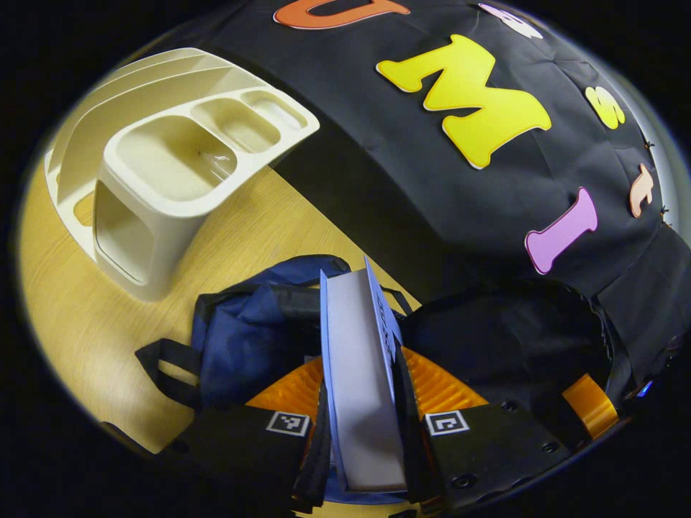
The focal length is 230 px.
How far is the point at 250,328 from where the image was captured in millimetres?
188

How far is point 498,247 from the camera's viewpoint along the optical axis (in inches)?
17.43

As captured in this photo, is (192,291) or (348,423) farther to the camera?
(192,291)

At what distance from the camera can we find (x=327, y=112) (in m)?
0.36

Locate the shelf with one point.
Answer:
(157, 165)

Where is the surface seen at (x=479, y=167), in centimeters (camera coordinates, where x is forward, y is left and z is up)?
(36.5, -26.3, 21.4)

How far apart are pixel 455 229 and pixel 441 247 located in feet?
0.20

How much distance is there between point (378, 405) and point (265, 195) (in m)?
0.40

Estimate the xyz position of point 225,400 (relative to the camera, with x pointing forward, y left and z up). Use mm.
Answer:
(128, 100, -124)

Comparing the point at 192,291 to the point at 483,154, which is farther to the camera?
the point at 483,154

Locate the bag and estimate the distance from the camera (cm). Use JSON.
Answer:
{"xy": [250, 338], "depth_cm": 18.3}

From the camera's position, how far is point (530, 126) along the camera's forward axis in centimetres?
28.6

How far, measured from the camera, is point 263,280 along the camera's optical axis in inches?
10.32

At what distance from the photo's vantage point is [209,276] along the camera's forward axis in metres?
0.22

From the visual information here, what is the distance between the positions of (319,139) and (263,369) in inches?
17.26

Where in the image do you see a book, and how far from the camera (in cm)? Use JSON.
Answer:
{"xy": [360, 374], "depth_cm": 10.7}

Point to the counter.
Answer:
(85, 309)

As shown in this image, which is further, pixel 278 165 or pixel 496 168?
pixel 278 165

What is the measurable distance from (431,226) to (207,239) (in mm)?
417

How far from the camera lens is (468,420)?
5.3 cm

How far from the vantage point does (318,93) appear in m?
0.34
